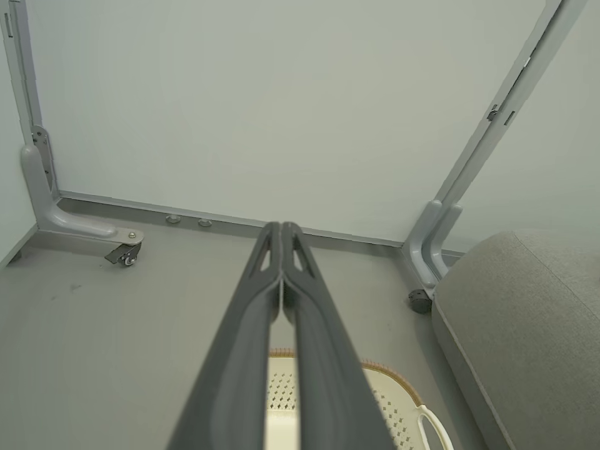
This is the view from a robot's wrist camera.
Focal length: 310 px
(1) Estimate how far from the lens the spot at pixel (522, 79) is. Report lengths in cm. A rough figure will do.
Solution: approximately 68 cm
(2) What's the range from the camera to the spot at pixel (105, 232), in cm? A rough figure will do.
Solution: approximately 62 cm
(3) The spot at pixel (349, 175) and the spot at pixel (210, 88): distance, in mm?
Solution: approximately 378 mm
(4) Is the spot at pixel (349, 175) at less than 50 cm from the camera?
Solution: nope
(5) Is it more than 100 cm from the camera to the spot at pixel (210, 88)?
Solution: nope
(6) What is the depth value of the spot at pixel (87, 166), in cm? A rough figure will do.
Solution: approximately 65 cm
